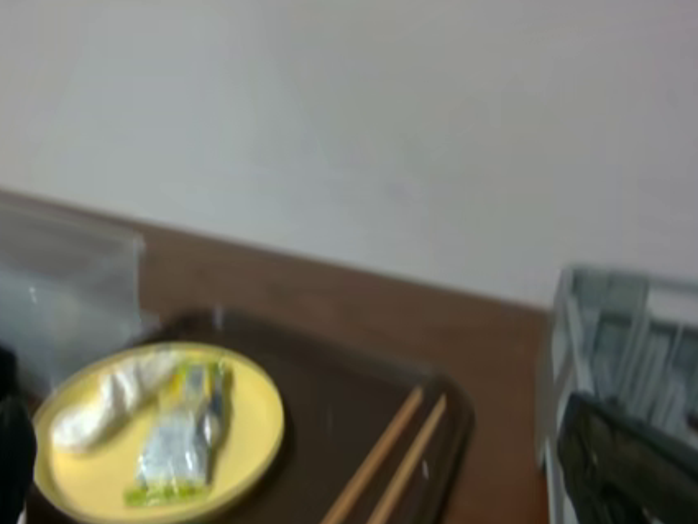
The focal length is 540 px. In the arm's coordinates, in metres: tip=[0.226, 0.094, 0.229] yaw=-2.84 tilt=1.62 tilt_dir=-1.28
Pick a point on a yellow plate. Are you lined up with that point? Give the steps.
Yellow plate: pixel (81, 480)
Where the gripper would land if it went straight down: below the image
Error right in the image ≈ -0.148 m
Error up in the image ≈ 0.205 m
Image right, in the arm's axes = (cos(yaw), sin(yaw)) = (cos(-2.84), sin(-2.84)) = (-0.955, -0.297)
Image up, in the arm's axes = (-sin(yaw), cos(yaw)) = (0.297, -0.955)
Move = error right × image right + error up × image up = -0.148 × (-0.955, -0.297) + 0.205 × (0.297, -0.955) = (0.202, -0.152) m
Target = tip + move = (0.226, 0.094) + (0.202, -0.152) = (0.428, -0.058) m
Length of the move = √(0.202² + (-0.152)²) = 0.253 m
Lined up (within 0.02 m)? 0.253 ≥ 0.02, so no
